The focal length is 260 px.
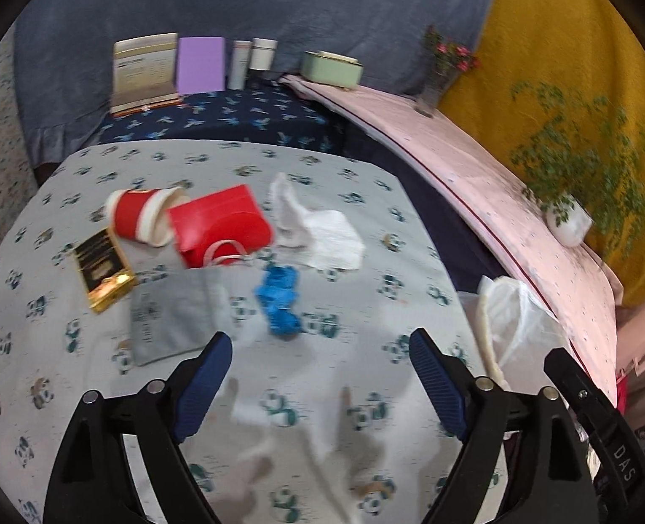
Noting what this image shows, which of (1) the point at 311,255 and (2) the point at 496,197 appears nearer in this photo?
(1) the point at 311,255

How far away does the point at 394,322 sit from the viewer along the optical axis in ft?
0.816

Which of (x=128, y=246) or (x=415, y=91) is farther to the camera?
(x=415, y=91)

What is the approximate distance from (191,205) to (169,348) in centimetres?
12.9

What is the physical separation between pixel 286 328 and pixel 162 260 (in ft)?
0.469

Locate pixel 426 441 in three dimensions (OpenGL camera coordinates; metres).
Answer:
(0.092, -0.157, -0.174)

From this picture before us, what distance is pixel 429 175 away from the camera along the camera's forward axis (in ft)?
1.550

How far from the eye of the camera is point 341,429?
0.171 meters

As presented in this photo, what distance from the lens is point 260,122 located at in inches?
22.37

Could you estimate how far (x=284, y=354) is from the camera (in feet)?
0.661

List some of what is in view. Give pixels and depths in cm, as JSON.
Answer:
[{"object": "pink-covered ledge", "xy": [486, 168], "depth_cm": 66.3}, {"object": "panda-print table", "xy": [318, 408], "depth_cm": 17.9}, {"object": "flower vase", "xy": [438, 80], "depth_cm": 81.7}, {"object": "red box", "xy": [221, 229], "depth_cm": 22.4}, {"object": "grey packet", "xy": [175, 316], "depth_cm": 18.6}, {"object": "red paper cup", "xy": [143, 215], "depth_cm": 20.4}]

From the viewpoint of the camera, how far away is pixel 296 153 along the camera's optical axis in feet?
1.384

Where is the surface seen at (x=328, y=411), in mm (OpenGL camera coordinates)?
(5, -117, -179)

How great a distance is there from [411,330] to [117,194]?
0.350 metres

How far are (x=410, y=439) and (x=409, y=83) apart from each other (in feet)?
4.408

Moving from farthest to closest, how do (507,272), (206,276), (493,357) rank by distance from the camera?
(507,272) → (493,357) → (206,276)

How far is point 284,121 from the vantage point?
609 mm

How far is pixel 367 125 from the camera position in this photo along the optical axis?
1.868ft
